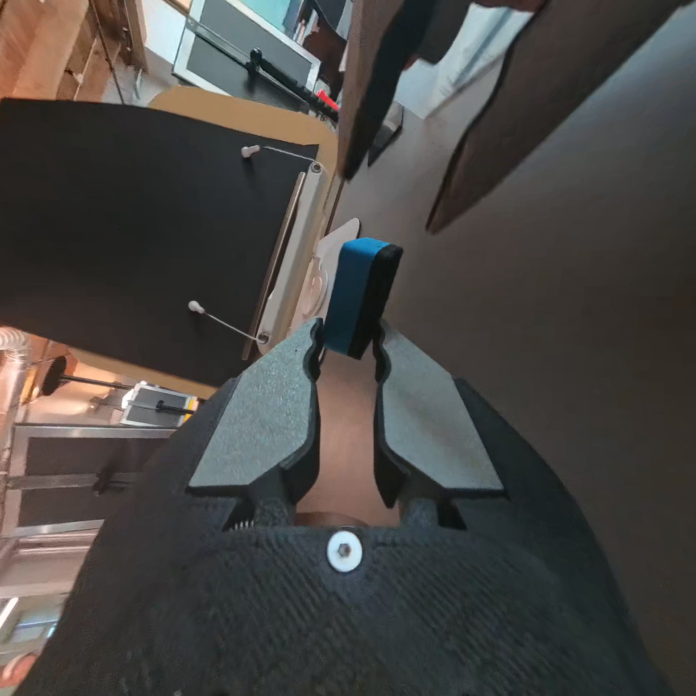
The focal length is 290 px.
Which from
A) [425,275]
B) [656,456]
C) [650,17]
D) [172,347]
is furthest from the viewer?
[172,347]

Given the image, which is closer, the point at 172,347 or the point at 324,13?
the point at 172,347

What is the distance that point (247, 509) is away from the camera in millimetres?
63

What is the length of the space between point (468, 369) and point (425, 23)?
15.9 centimetres

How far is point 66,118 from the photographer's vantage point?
36.2cm

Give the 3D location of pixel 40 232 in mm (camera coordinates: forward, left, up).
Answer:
(343, 361, 135)

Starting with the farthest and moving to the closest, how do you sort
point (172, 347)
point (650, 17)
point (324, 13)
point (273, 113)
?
point (324, 13)
point (273, 113)
point (172, 347)
point (650, 17)

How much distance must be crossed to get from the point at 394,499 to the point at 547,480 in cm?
3.5

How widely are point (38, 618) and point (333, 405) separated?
7.396m

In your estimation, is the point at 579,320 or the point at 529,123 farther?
the point at 579,320

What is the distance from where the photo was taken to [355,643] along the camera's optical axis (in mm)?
41

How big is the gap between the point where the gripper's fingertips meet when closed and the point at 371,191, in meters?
0.321

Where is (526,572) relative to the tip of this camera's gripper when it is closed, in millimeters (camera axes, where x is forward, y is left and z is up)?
(-104, -30, -52)

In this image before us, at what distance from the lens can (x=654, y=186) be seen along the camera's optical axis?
131 mm

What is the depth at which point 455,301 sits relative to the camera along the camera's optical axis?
214 millimetres

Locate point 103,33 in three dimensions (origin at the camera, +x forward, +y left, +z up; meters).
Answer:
(4.577, 3.832, 4.929)

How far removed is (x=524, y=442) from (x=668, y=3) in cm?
9.5

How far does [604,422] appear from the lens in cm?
12.3

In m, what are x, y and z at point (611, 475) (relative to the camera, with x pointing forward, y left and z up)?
(0.117, -0.105, -0.051)

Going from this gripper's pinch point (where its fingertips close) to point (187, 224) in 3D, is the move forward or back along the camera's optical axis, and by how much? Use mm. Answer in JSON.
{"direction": "forward", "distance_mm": 172}

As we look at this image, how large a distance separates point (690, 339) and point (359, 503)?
0.221m

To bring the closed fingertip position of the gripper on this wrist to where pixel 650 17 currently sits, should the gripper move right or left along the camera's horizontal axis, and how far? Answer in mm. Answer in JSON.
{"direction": "right", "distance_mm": 62}

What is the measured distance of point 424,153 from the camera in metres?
0.309

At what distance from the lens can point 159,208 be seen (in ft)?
1.081

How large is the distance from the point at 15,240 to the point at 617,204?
568mm

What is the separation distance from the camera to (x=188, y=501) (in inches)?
2.40

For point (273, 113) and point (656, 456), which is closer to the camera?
point (656, 456)
